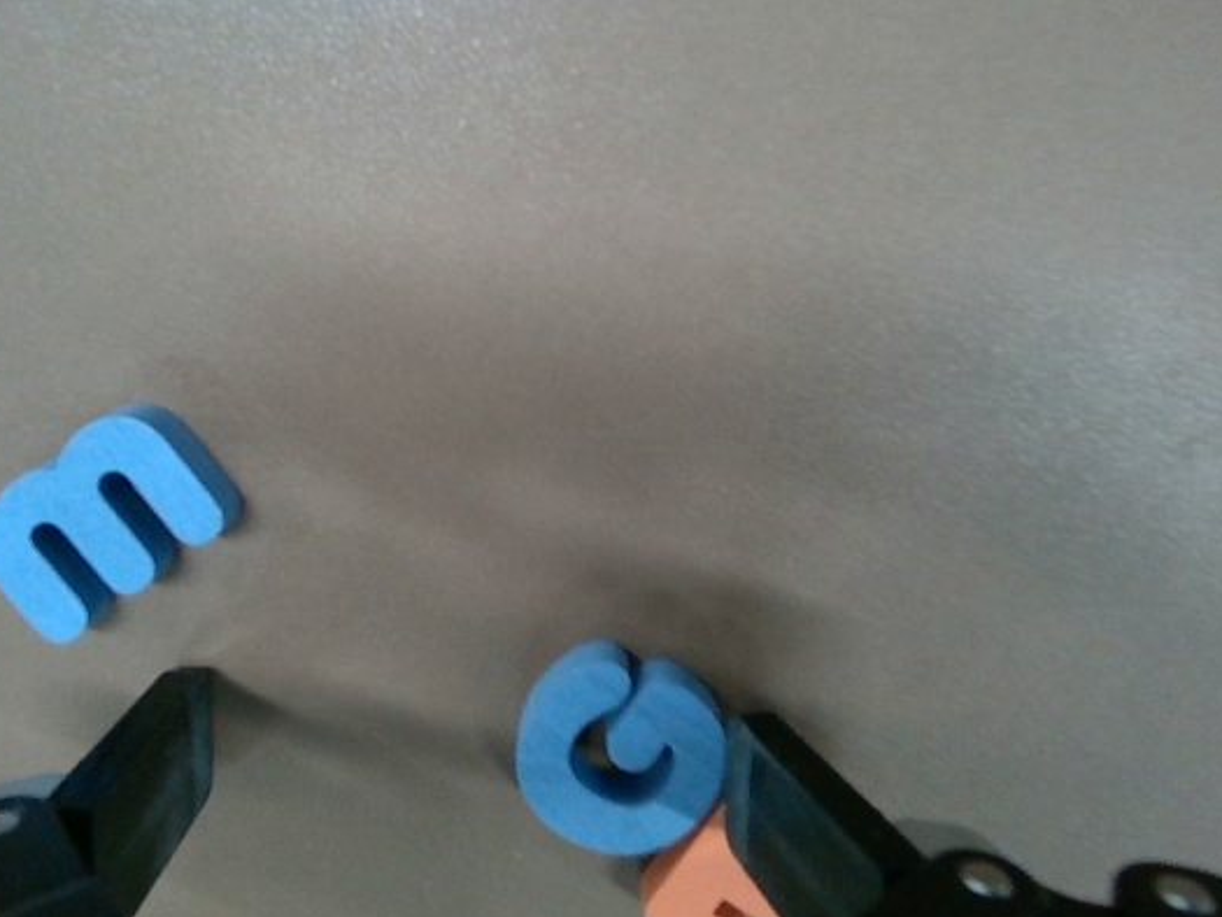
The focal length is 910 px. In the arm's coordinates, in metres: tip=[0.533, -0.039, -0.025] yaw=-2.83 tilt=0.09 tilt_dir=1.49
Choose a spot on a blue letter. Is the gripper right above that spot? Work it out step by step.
Blue letter: pixel (94, 522)
Going straight down, the gripper lands at: (476, 721)
Gap right in the image ≈ -0.053 m
Gap up in the image ≈ 0.047 m
Image right, in the arm's axes = (cos(yaw), sin(yaw)) = (cos(-2.83), sin(-2.83)) = (-0.952, -0.307)
Image up, in the arm's axes = (-sin(yaw), cos(yaw)) = (0.307, -0.952)
Move = gap right × image right + gap up × image up = -0.053 × (-0.952, -0.307) + 0.047 × (0.307, -0.952) = (0.065, -0.028) m
Target = tip + move = (0.533, -0.039) + (0.065, -0.028) = (0.598, -0.067) m
Length of the move = √(0.065² + (-0.028)²) = 0.071 m
Lined up (within 0.02 m)? 0.071 ≥ 0.02, so no
